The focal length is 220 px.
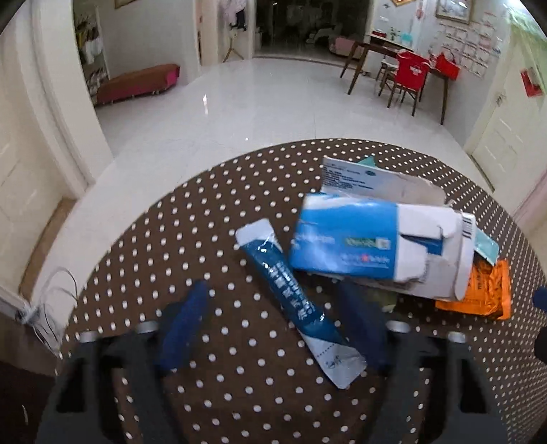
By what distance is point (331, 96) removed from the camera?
2141mm

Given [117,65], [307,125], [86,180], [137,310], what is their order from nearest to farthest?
1. [137,310]
2. [86,180]
3. [307,125]
4. [117,65]

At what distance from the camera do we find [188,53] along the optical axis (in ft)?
6.966

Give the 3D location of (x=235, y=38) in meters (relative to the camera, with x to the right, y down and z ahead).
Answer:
(-0.684, -3.333, 2.974)

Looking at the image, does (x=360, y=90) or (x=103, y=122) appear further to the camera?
(x=360, y=90)

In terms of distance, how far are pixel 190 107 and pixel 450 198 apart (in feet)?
7.286

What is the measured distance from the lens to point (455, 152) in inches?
68.52

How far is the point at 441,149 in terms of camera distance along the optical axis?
1.722 metres

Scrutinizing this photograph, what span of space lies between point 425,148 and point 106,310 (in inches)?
91.47

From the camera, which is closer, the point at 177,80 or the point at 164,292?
the point at 164,292

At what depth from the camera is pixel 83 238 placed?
0.927m

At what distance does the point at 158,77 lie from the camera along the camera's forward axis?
197.4cm

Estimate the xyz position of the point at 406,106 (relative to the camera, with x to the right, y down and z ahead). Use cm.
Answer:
(180.9, -159.2, 233.6)

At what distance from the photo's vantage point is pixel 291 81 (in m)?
2.399

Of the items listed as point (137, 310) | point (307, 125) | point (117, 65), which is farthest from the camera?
point (117, 65)

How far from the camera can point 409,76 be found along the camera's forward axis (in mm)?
1738

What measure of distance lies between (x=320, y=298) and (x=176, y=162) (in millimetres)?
1424

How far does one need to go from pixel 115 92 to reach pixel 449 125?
4.465m

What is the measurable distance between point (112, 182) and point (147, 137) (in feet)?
1.748

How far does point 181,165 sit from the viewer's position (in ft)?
4.246

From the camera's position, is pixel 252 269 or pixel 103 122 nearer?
pixel 252 269

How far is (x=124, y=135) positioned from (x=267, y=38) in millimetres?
4245

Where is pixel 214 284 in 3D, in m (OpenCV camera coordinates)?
(-0.036, 0.038, 0.130)
